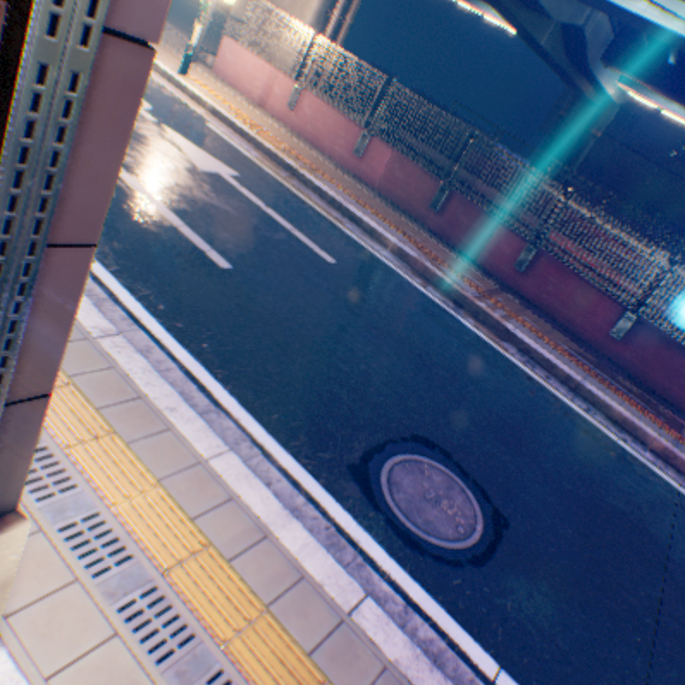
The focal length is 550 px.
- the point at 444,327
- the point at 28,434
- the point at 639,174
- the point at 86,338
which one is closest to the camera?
the point at 28,434

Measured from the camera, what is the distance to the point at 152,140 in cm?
938

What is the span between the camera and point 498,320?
9.21 metres

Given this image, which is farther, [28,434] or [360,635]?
[360,635]

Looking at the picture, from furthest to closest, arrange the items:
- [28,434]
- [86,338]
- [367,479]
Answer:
1. [367,479]
2. [86,338]
3. [28,434]

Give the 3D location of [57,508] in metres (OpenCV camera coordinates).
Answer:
(-1.51, 0.89, 3.22)

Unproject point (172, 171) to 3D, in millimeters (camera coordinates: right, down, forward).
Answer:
(-2516, -2620, 8661)

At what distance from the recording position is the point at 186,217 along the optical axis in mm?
7520

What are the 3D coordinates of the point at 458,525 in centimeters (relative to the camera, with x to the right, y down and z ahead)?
(104, 160, 480)

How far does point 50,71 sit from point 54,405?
2.98m

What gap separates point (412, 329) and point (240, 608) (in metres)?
5.21

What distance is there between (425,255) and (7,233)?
31.0ft

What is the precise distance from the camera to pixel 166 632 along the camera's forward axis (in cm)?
291

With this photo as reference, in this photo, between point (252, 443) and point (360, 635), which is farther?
point (252, 443)

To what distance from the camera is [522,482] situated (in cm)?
581

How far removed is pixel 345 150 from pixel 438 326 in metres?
6.32

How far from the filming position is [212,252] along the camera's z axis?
703 centimetres

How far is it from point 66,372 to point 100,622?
71.8 inches

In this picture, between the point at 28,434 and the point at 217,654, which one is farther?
the point at 217,654

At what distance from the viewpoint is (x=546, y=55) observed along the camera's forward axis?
2723 cm

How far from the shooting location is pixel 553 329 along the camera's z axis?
10285 millimetres

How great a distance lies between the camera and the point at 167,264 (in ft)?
20.7

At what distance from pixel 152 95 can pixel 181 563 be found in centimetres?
1084
